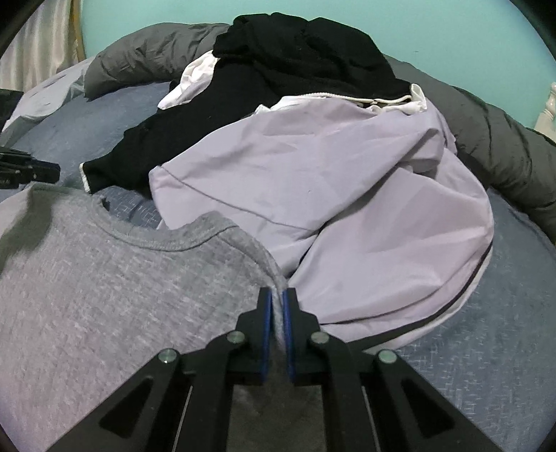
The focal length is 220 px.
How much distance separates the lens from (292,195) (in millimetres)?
173

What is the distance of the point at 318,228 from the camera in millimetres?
166

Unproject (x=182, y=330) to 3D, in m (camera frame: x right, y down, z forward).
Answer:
(-0.055, 0.060, 0.108)

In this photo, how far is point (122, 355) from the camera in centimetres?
9.5

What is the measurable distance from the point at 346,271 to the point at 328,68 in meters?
0.248

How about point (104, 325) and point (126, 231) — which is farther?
point (126, 231)

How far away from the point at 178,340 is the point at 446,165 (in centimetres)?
26.0

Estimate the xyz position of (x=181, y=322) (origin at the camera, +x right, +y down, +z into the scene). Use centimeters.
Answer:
(-5.6, 5.5, 11.1)

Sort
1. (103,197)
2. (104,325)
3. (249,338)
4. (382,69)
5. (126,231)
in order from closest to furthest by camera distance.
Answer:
(249,338)
(104,325)
(126,231)
(103,197)
(382,69)

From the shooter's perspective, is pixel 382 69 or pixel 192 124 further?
pixel 382 69

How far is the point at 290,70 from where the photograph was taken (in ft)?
0.716

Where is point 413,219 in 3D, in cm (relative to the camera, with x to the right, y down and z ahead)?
(10.5, -0.7, 14.7)

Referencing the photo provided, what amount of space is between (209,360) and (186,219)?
11.1cm

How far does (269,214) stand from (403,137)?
0.134 metres

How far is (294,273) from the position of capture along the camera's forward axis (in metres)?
0.149

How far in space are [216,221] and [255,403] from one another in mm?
113

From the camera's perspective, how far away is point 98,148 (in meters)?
0.266

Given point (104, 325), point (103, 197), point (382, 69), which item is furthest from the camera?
point (382, 69)

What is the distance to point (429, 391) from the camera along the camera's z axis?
0.041m

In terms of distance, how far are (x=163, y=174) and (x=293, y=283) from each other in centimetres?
13.9

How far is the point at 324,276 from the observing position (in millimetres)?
145

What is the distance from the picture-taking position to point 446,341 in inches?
5.42

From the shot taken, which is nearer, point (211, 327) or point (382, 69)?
point (211, 327)
